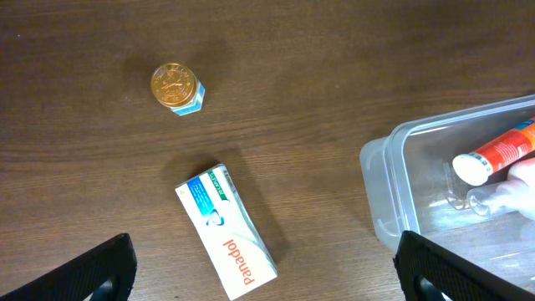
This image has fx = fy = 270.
### What direction, left or right, puts the gripper in line with the container at (428, 216)?
Right.

### Moving forward 300 millimetres along where it's aimed, does the hand stay short of the gold lid? (Y/N)
N.

### Relative to the hand, does the gold lid fall on the left or right?
Left.

### Would the gripper still be short of the container at (428, 216) after advancing 100 millimetres in the direction it points? (Y/N)
Y.

